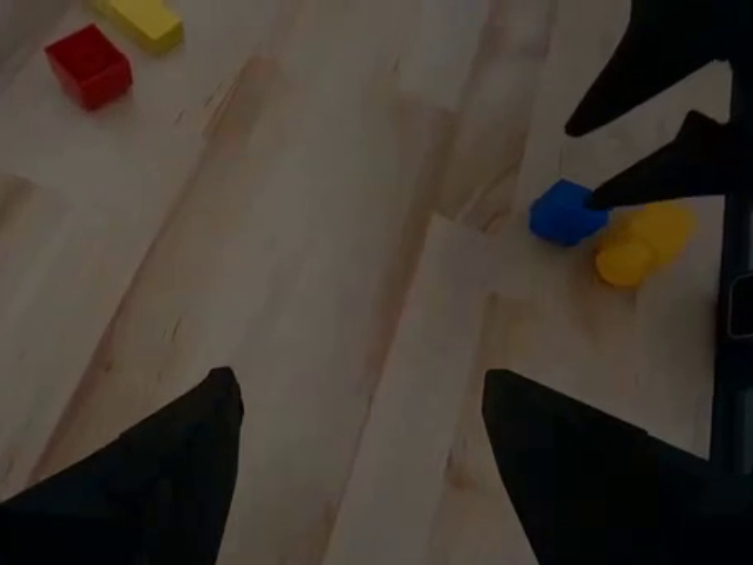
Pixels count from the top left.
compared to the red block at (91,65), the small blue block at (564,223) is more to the right in this shot.
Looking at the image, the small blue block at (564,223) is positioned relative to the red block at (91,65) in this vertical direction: down.
